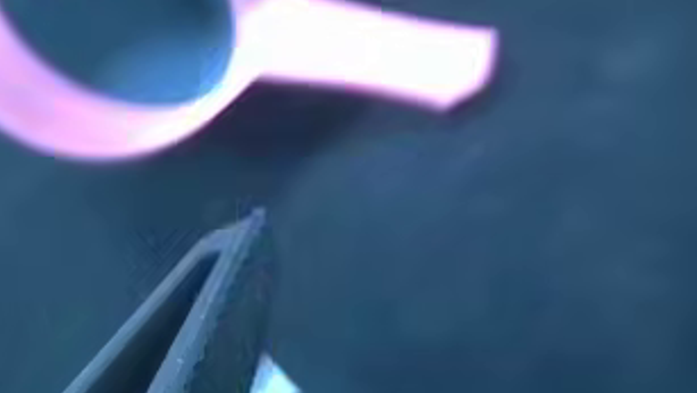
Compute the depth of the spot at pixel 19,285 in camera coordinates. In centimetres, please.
around 31.3 cm
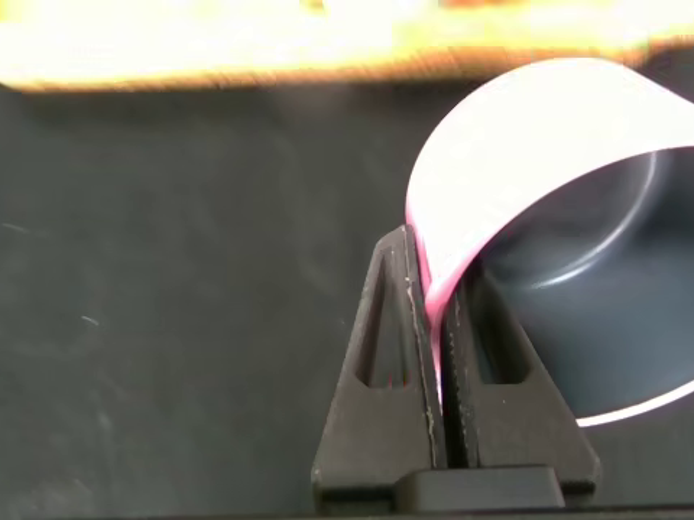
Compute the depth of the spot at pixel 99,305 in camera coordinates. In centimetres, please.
around 28.6 cm
